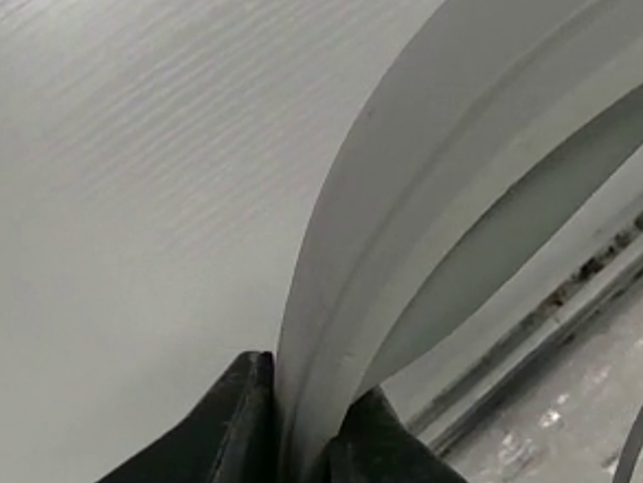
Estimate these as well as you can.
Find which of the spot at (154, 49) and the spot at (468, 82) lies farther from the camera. The spot at (154, 49).
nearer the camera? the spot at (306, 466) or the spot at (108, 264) The spot at (306, 466).
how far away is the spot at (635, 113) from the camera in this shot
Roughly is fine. 0.10 meters.
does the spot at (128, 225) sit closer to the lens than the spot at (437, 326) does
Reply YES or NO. NO.
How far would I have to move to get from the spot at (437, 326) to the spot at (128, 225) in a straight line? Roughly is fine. 0.23 meters.
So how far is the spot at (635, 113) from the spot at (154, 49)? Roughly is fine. 0.25 meters.
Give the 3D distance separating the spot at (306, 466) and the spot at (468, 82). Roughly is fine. 0.05 meters.
